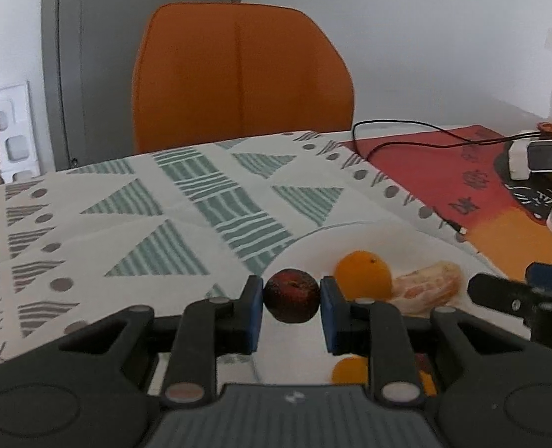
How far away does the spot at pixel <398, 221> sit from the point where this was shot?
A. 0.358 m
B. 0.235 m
A
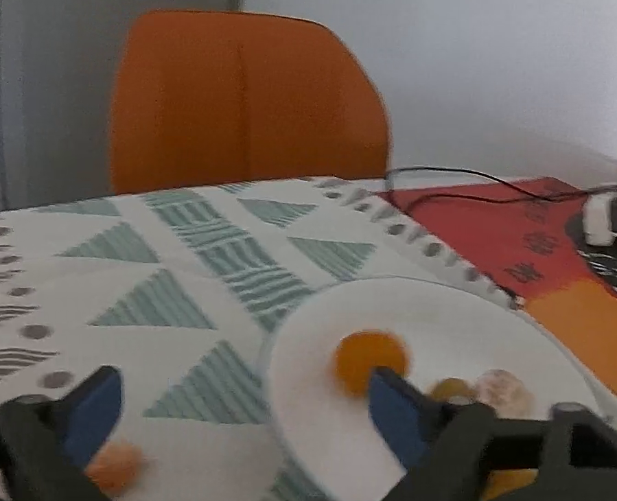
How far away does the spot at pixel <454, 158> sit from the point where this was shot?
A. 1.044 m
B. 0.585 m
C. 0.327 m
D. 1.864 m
A
